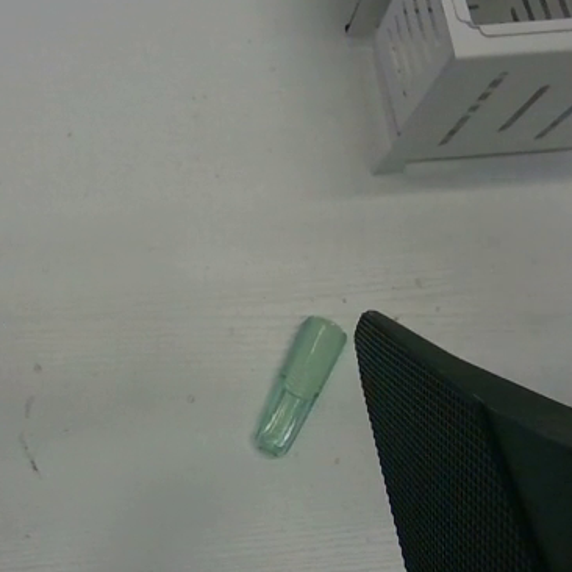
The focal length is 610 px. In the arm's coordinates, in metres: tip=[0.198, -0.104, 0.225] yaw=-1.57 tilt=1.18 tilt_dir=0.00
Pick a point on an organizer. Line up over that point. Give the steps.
Organizer: pixel (514, 27)
Going straight down, the gripper lands at: (182, 425)
Error right in the picture ~ 0.157 m
Error up in the picture ~ 0.169 m
Picture right, in the arm's axes = (cos(yaw), sin(yaw)) = (cos(-1.57), sin(-1.57)) = (0.001, -1.000)
Picture up, in the arm's axes = (-sin(yaw), cos(yaw)) = (1.000, 0.001)
Move = error right * picture right + error up * picture up = 0.157 * (0.001, -1.000) + 0.169 * (1.000, 0.001) = (0.169, -0.157) m
Target = tip + move = (0.198, -0.104) + (0.169, -0.157) = (0.367, -0.261) m
Distance to move = sqrt(0.169**2 + (-0.157)**2) = 0.231 m
Lined up to begin with (within 0.02 m)? 0.231 >= 0.02, so no
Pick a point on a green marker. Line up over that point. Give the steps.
Green marker: pixel (321, 339)
Going straight down, the gripper lands at: (182, 425)
Error right in the picture ~ 0.081 m
Error up in the picture ~ 0.047 m
Picture right, in the arm's axes = (cos(yaw), sin(yaw)) = (cos(-1.57), sin(-1.57)) = (0.001, -1.000)
Picture up, in the arm's axes = (-sin(yaw), cos(yaw)) = (1.000, 0.001)
Move = error right * picture right + error up * picture up = 0.081 * (0.001, -1.000) + 0.047 * (1.000, 0.001) = (0.047, -0.081) m
Target = tip + move = (0.198, -0.104) + (0.047, -0.081) = (0.245, -0.185) m
Distance to move = sqrt(0.047**2 + (-0.081)**2) = 0.094 m
Lined up to begin with (within 0.02 m)? 0.094 >= 0.02, so no
